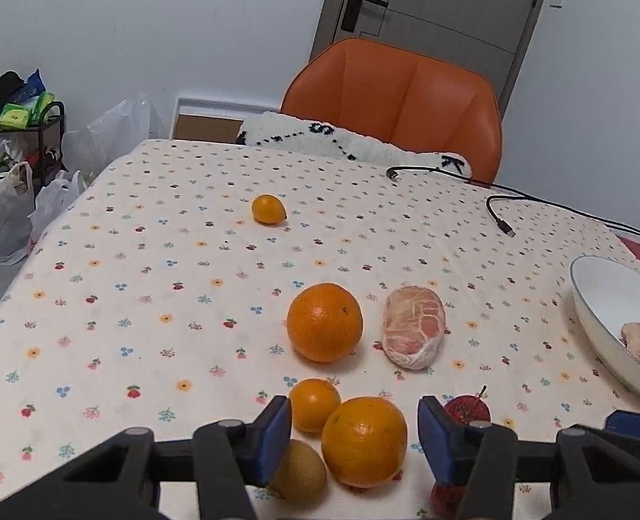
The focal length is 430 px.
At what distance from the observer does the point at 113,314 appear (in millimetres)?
226

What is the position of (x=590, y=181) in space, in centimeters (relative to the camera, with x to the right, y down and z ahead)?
(87.8, -28.3, 117.9)

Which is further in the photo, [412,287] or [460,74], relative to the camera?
[460,74]

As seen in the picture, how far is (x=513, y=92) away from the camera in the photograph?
65.23 inches

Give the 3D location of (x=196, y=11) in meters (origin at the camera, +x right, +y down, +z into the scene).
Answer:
(-0.490, -0.967, 1.390)

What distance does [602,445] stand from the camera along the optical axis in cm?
7.7

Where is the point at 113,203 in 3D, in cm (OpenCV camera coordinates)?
(-17.8, -5.2, 33.4)

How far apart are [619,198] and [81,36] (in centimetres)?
202.4

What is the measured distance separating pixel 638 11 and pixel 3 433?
167.9cm

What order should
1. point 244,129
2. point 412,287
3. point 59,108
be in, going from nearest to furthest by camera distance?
1. point 412,287
2. point 244,129
3. point 59,108

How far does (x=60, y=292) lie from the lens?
23.0 cm

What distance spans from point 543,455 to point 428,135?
0.886 metres

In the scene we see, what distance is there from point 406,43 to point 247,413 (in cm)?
169.7

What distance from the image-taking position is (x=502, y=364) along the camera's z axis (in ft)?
0.831

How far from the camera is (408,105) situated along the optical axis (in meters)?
0.900

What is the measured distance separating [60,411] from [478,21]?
188.2 centimetres

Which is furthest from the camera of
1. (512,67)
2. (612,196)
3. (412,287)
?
(512,67)

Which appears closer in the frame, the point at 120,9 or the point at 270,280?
the point at 270,280

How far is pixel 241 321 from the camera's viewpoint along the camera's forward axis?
0.244 meters

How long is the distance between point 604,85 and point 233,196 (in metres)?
1.368

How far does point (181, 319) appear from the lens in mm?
234

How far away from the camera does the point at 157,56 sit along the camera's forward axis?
1.463m
